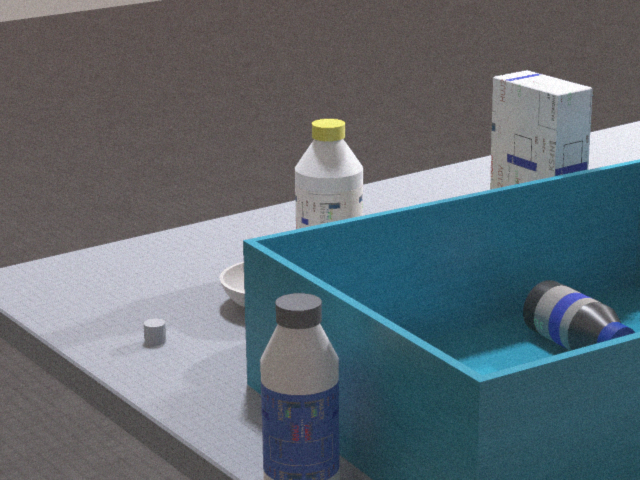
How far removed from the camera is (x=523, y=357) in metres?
1.226

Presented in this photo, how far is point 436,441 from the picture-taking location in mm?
961

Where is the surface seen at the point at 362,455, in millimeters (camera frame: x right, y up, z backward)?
(29, -149, -1049)

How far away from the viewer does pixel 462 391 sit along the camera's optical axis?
92.5cm

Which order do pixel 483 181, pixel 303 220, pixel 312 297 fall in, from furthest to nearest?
pixel 483 181 > pixel 303 220 > pixel 312 297

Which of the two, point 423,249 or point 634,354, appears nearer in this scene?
point 634,354

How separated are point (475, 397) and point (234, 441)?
247 mm

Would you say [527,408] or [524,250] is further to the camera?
[524,250]

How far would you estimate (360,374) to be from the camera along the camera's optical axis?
1031 millimetres

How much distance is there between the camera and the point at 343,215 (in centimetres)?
138.7

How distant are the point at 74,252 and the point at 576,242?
0.489 m

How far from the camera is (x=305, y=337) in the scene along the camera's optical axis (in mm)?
983

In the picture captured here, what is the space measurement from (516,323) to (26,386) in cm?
156.7

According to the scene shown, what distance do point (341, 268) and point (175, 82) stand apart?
3694mm

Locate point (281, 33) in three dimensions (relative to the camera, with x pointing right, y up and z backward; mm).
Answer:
(-140, 749, -5514)

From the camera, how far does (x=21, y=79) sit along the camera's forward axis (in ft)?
16.021

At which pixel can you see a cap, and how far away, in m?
(154, 332), 1.260 m

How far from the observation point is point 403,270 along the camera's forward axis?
4.034 ft
